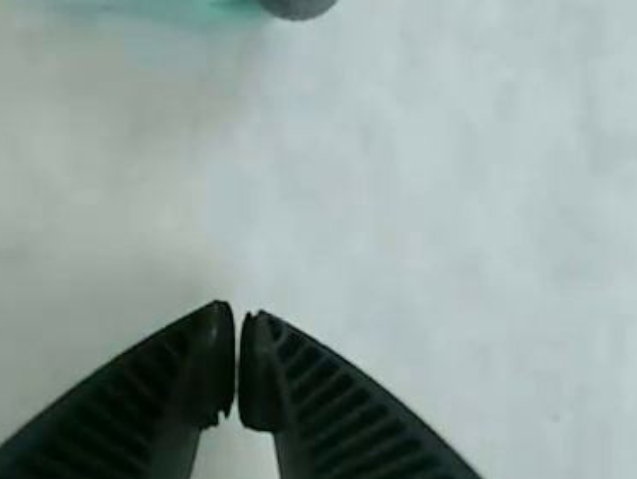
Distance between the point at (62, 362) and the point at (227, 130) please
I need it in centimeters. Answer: My estimate is 6.0 cm.
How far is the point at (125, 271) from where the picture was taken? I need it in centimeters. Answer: Looks like 15.9 cm.
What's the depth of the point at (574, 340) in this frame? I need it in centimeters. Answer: Close to 17.7 cm.
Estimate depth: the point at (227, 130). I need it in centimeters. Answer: It's roughly 16.5 cm from the lens.
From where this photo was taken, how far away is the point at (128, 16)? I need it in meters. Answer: 0.162 m or so.
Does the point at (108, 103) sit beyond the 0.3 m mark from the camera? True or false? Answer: false
